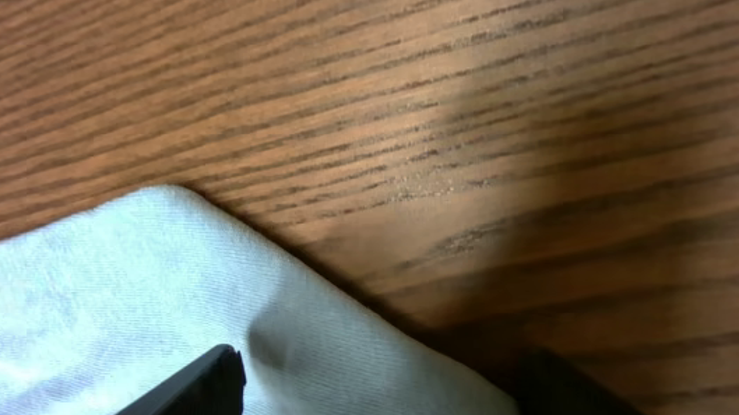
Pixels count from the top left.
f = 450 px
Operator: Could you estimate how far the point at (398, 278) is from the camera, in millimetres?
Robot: About 102 millimetres
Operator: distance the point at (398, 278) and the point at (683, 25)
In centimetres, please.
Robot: About 7.3 centimetres
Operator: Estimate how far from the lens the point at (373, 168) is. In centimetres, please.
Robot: About 10.0 centimetres
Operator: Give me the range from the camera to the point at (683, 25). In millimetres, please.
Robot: About 79 millimetres
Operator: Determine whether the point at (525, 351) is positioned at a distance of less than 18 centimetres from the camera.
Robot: Yes
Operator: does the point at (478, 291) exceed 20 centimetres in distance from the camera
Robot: No
